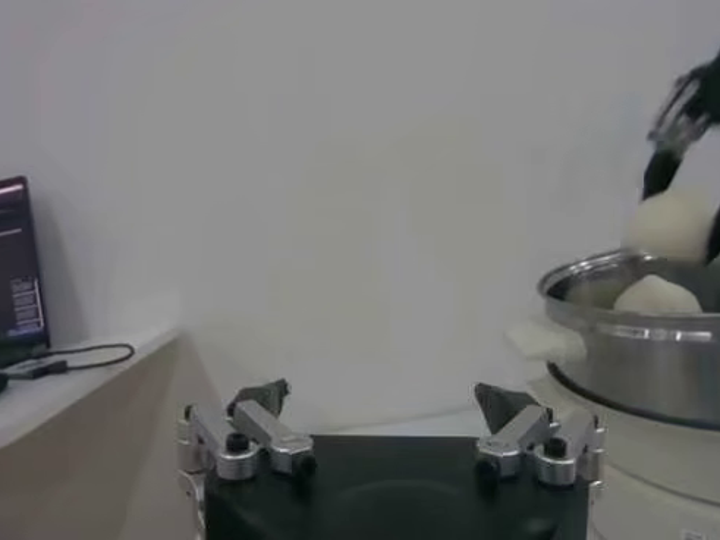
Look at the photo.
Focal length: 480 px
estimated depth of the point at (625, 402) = 33.3 cm
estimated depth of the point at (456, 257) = 68.3 cm
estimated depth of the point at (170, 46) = 66.4 cm
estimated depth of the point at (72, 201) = 70.0 cm
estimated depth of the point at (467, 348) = 70.0 cm
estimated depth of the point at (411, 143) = 66.6 cm
